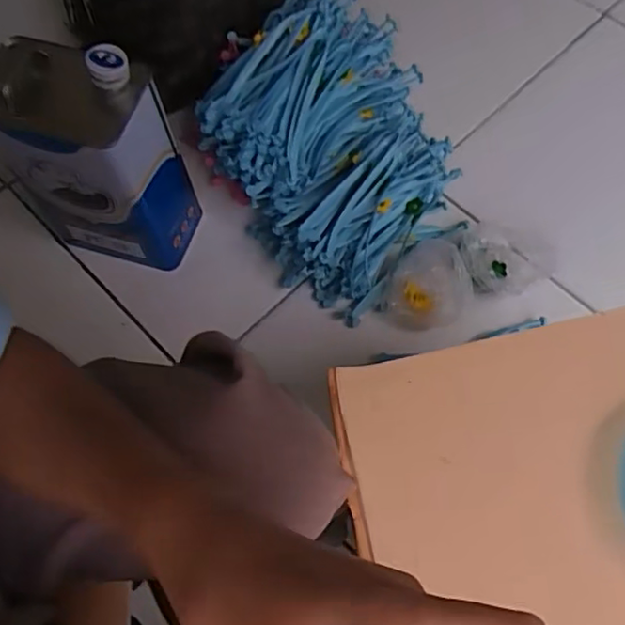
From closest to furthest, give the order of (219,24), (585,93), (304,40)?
(304,40) < (219,24) < (585,93)

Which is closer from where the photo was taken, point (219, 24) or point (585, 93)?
point (219, 24)

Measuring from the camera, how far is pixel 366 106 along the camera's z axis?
0.75 meters

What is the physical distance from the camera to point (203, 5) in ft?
2.59

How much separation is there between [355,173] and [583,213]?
0.42 m

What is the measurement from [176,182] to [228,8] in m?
0.25

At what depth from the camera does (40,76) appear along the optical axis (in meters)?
0.61

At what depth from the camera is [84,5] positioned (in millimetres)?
793

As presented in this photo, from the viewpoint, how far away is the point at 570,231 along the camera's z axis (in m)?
0.94

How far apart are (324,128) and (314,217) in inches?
4.60

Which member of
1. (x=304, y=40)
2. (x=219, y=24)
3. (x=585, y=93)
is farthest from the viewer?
(x=585, y=93)

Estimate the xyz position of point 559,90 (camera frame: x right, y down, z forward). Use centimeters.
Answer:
(35.8, -32.1, 92.4)

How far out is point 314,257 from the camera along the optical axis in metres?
0.70

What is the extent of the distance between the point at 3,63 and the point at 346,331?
44.9cm

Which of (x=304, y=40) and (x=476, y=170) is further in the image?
(x=476, y=170)

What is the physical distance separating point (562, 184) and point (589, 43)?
0.634ft

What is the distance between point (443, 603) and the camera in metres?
0.18

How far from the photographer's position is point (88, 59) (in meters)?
0.56

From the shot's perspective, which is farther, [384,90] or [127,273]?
[127,273]

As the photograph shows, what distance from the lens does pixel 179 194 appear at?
2.370ft

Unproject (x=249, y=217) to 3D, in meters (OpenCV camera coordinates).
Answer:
(-0.080, -0.121, 0.801)

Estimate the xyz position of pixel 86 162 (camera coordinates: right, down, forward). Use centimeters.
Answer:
(-21.4, -14.2, 59.6)
